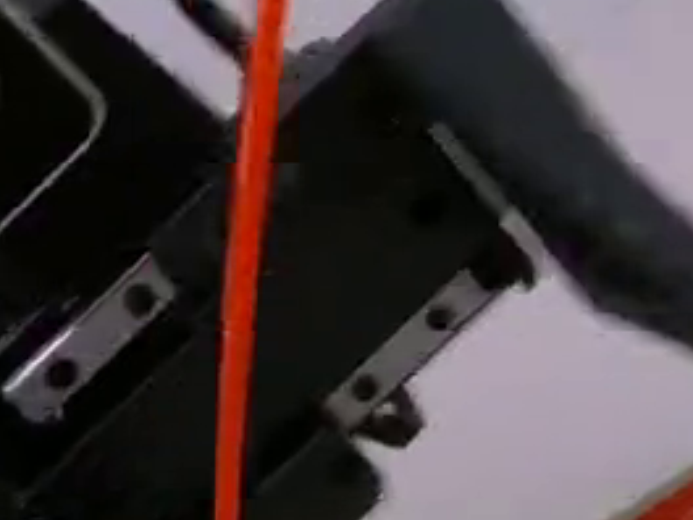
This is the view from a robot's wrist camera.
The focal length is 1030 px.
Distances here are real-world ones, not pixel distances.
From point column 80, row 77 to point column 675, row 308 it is 9.1cm.
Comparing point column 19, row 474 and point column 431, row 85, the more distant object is point column 19, row 474.
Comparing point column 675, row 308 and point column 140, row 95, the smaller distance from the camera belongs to point column 675, row 308.
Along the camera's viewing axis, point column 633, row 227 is 12.8cm out.
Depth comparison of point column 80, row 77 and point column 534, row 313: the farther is point column 534, row 313.
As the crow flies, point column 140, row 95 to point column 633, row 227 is 8.7cm.
